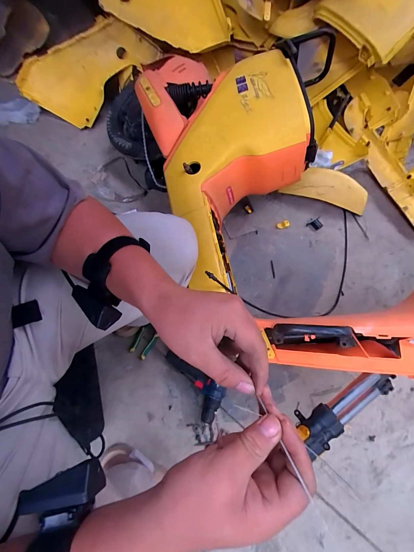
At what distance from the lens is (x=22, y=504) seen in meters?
0.252

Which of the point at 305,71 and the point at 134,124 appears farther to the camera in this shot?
the point at 305,71

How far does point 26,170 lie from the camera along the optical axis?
0.927 ft

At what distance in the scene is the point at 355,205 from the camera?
0.964 m

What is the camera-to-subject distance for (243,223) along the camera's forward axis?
3.285 feet

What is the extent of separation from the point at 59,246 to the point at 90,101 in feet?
3.436

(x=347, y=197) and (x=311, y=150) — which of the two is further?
(x=347, y=197)

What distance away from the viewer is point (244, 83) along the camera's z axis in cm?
75.5

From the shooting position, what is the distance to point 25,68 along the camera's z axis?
43.43 inches

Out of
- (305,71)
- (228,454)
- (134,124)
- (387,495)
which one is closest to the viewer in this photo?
(228,454)

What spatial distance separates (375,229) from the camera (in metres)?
1.003

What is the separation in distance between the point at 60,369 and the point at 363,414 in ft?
2.651

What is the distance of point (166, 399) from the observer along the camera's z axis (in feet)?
2.627

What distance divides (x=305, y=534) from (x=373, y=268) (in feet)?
2.693

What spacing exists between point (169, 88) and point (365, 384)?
995mm

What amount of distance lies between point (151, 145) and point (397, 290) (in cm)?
99.5

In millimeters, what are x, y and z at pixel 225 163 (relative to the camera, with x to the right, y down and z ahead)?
(50, -309, 736)

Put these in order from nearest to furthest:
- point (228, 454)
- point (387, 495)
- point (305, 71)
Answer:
point (228, 454) → point (387, 495) → point (305, 71)

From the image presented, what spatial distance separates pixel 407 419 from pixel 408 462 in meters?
0.112

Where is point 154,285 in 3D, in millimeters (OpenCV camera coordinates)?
(-55, 10, 283)

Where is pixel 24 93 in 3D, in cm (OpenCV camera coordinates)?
(-75.1, -75.0, 110.1)

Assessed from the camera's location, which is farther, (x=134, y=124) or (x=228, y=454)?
(x=134, y=124)

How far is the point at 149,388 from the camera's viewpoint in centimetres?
80.7
